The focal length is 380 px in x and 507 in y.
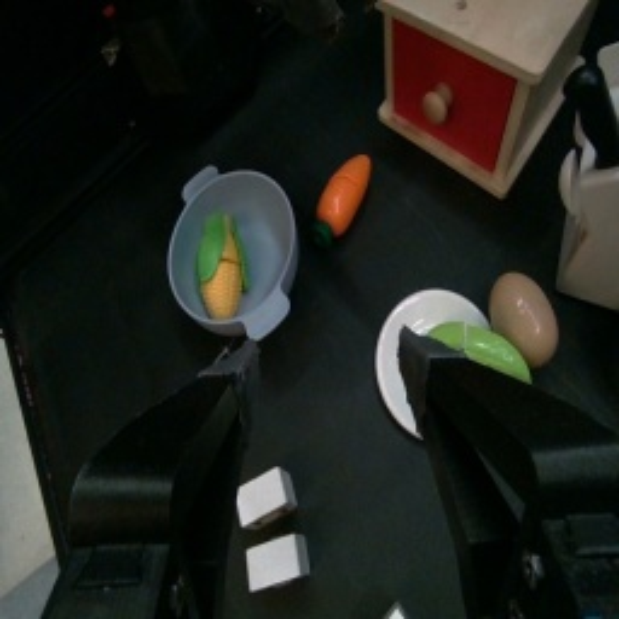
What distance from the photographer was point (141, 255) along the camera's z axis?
49.3 centimetres

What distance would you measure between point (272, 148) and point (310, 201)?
0.096 meters

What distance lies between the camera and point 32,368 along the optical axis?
0.460m

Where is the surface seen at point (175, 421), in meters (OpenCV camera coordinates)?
(-0.032, 0.020, 0.089)

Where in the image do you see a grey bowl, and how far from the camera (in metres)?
(269,243), 0.436 metres

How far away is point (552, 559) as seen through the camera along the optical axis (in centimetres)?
6.7

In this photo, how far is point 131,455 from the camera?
0.077 metres

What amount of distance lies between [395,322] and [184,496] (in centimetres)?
32.1

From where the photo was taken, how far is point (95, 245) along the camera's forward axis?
51.8cm

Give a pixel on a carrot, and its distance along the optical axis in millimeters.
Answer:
(346, 192), 425 millimeters

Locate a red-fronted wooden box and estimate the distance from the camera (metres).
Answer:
[467, 93], 0.378 metres

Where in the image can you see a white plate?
[390,371]

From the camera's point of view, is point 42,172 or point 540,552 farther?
point 42,172

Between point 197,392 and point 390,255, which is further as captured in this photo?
point 390,255

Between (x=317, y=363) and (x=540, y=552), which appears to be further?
(x=317, y=363)

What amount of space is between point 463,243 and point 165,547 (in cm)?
39.6

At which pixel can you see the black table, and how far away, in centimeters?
[146, 267], 48.3 centimeters

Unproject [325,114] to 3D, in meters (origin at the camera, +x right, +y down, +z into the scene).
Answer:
(0.019, -0.198, 0.519)

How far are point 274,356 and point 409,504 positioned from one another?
168mm

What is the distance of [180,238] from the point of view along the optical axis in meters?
0.427

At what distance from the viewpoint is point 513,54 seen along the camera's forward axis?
329mm

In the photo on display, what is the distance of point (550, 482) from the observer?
71 millimetres
